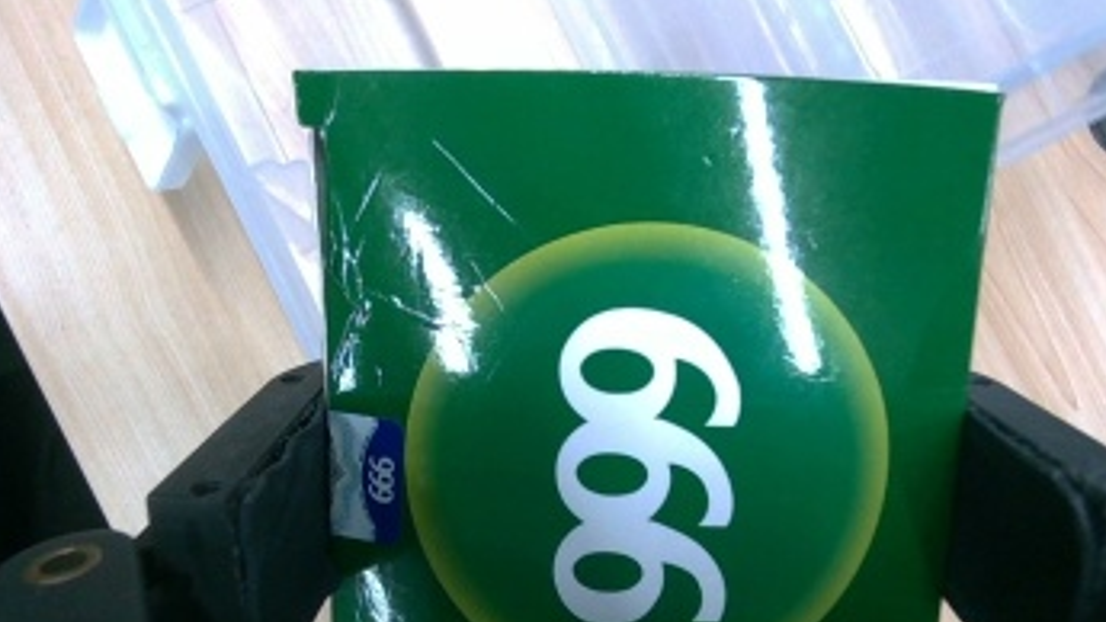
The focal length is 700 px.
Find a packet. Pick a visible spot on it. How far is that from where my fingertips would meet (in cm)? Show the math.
Where the fingertips would meet: pixel (614, 389), depth ≈ 11.2 cm
Packet: pixel (652, 261), depth ≈ 7.6 cm
Forward = object depth - fingertip depth = 7.6 - 11.2 = -3.6 cm
Right of the fingertips ≈ 0.1 cm
Down from the fingertips ≈ -1.6 cm
Total distance = √(forward² + right² + down²) = √((-3.6)² + 0.1² + (-1.6)²) = 3.9 cm
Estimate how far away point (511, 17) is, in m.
0.32
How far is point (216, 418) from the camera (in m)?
0.30
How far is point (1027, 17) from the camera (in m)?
0.34
